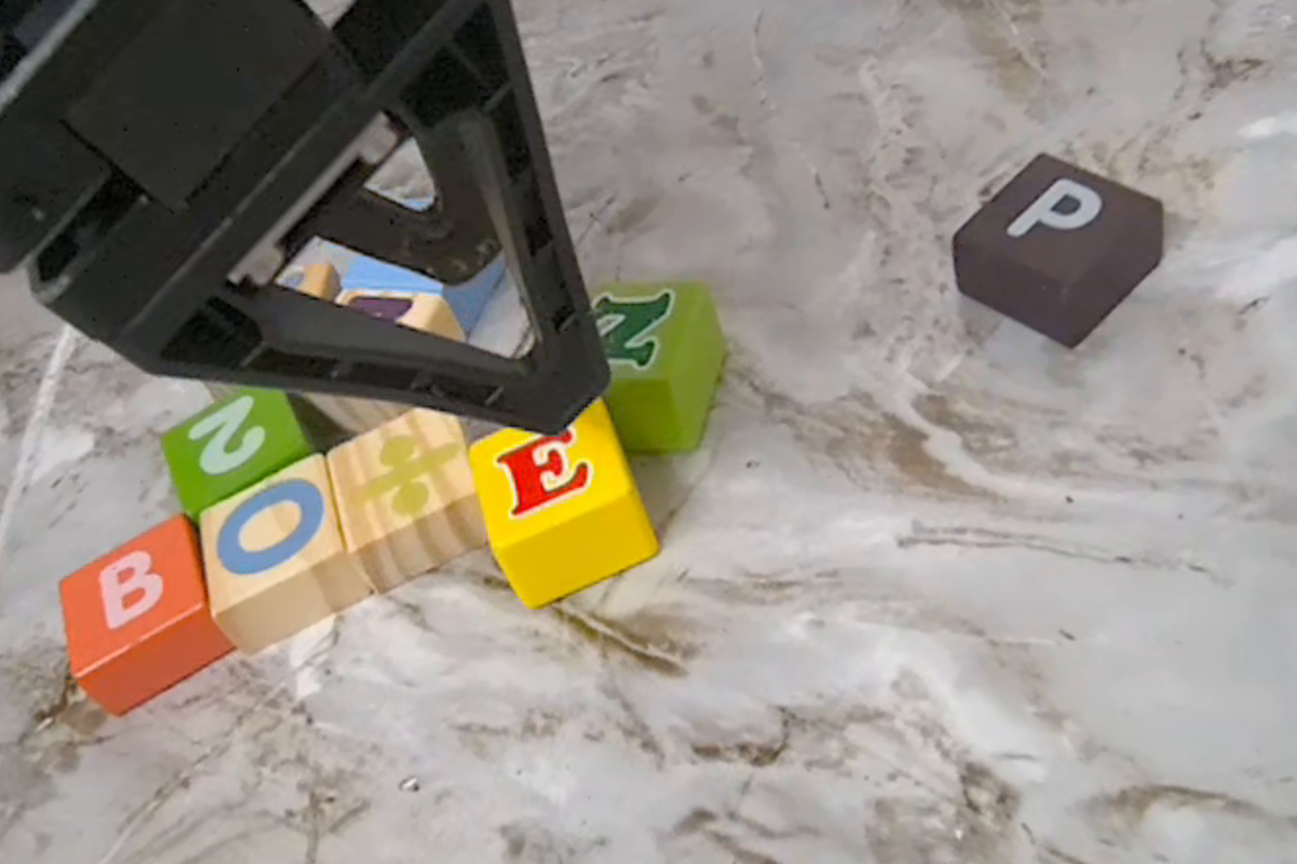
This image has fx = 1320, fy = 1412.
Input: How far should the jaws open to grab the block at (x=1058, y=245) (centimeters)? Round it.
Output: 3 cm wide.
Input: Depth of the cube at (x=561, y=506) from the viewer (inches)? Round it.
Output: Maybe 10 in.
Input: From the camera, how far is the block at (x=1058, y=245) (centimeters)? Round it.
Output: Looks like 26 cm.
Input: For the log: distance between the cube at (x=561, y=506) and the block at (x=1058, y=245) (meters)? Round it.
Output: It comes to 0.11 m.
